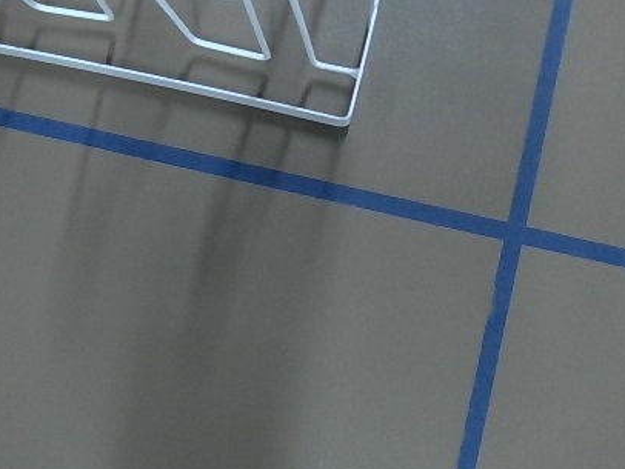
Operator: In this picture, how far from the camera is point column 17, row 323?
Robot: about 14.9 inches
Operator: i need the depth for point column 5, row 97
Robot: about 15.3 inches
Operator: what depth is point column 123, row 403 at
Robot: about 14.8 inches
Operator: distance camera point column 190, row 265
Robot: about 15.0 inches
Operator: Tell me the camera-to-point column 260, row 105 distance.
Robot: about 15.0 inches
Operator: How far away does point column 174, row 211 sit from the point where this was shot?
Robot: about 15.0 inches
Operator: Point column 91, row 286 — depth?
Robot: about 15.0 inches
